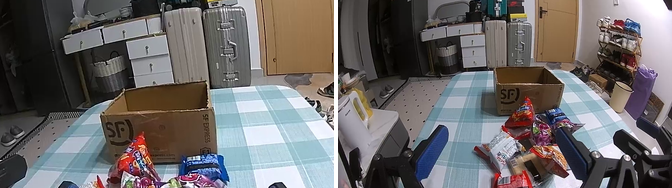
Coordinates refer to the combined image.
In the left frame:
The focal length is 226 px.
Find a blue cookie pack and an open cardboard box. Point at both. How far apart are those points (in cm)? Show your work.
Blue cookie pack: pixel (205, 167), depth ≈ 33.5 cm
Open cardboard box: pixel (162, 125), depth ≈ 36.3 cm
Offset in the image plane ≈ 9.1 cm
Depth offset = 36.3 - 33.5 = 2.8 cm
Total distance = √(offset in the image plane² + depth offset²) = √(9.1² + 2.8²) = 9.5 cm
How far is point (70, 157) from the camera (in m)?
0.474
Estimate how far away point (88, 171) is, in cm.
41.6
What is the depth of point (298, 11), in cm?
182.1
